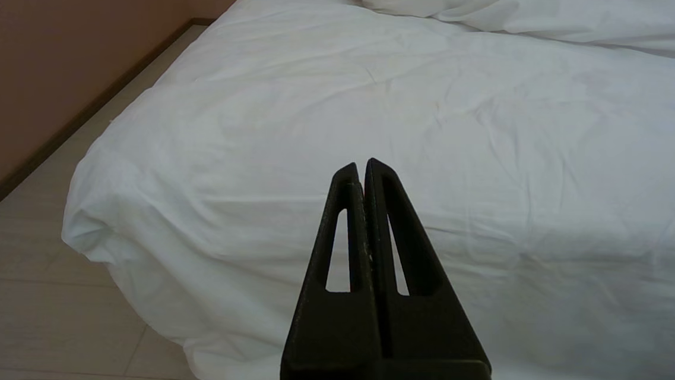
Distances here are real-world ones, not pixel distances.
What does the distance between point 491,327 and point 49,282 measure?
3.119 ft

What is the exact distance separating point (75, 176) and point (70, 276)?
26.80 inches

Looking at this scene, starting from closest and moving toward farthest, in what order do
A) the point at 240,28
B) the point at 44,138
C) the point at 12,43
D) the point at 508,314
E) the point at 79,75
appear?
the point at 508,314 → the point at 240,28 → the point at 12,43 → the point at 44,138 → the point at 79,75

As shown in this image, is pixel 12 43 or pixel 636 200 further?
pixel 12 43

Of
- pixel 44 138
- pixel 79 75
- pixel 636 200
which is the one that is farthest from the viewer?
pixel 79 75

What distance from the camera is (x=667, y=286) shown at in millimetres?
339

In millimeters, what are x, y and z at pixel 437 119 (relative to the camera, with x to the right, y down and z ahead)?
(99, -70, 392)

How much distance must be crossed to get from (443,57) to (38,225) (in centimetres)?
108.0

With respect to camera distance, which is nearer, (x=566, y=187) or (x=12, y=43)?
(x=566, y=187)

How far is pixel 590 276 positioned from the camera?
0.34 metres

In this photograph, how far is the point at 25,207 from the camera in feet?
3.43

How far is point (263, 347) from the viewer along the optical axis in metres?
0.40

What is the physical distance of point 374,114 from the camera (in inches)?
15.30

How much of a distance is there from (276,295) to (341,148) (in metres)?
0.15

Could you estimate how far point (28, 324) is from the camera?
79.2 centimetres

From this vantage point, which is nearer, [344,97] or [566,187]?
[566,187]

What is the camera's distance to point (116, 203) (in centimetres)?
33.0

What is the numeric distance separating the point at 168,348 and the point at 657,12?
1002mm

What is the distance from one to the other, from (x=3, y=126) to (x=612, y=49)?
143.5 cm

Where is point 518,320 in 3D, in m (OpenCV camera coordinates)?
(0.174, 0.126, 0.379)

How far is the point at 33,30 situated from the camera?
45.61 inches

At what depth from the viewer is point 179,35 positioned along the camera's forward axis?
2206mm

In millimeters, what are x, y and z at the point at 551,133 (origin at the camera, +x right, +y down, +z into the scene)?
(205, -54, 380)
